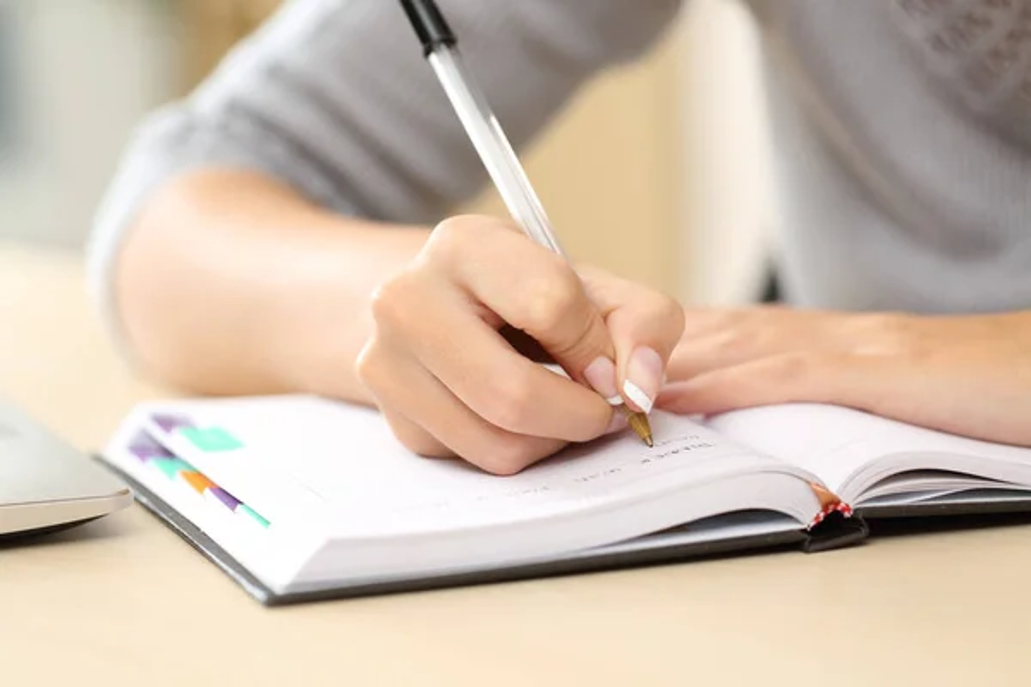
**Which is the closer of the two, the notebook cover located at (452, 581) or the spot at pixel (975, 368)? Tell me briefly.**
It's the notebook cover located at (452, 581).

**Less than 38 cm from the camera: is that where the spot at pixel (404, 438) is?**
No

**How far away from the viewer does the spot at pixel (487, 457) sit, in centimeters? Tell me briefly.**
It's roughly 53.9 cm from the lens.

